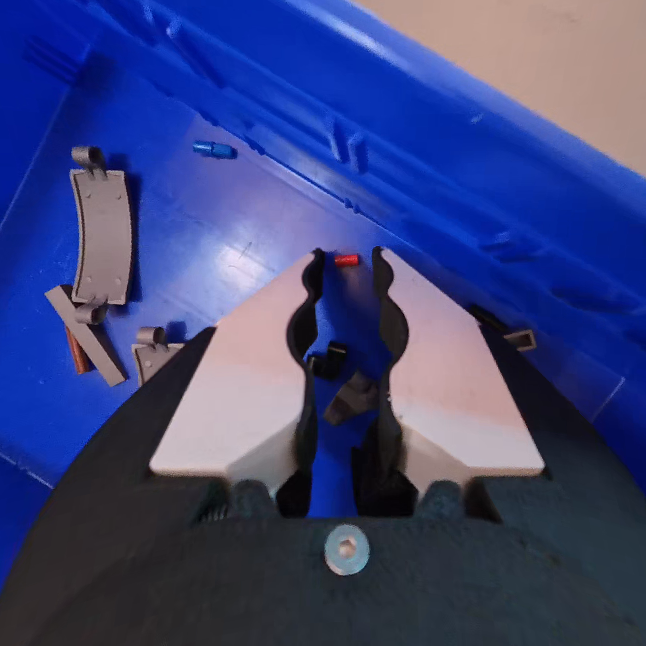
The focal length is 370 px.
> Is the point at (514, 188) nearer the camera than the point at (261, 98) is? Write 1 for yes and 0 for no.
1
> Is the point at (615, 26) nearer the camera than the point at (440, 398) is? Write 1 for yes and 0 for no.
0
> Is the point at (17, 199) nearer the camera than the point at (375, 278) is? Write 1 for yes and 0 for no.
0
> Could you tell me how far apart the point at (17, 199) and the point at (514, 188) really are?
about 20.3 cm
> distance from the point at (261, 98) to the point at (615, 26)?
about 14.3 cm
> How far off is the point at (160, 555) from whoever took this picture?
about 5.3 cm
